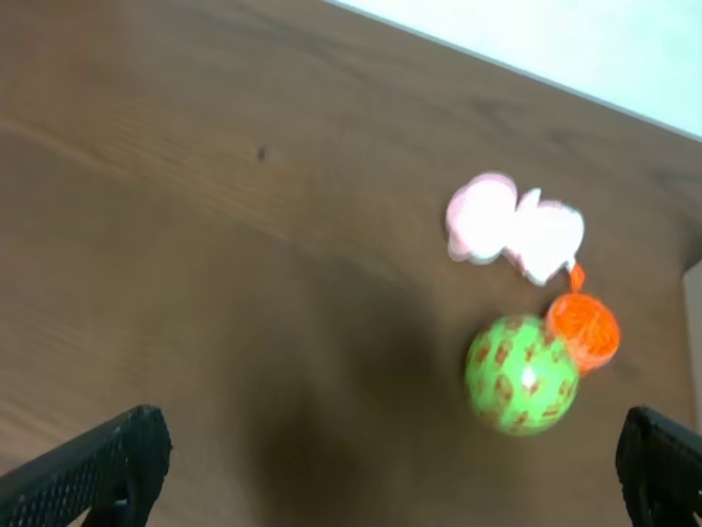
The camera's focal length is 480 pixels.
the green ball z-depth: 10.0 inches
the green ball width, estimated: 2.3 inches
sensor-to-small orange ridged toy at (581, 319) distance: 12.9 inches
the pale pink toy at (536, 232) depth value: 13.9 inches
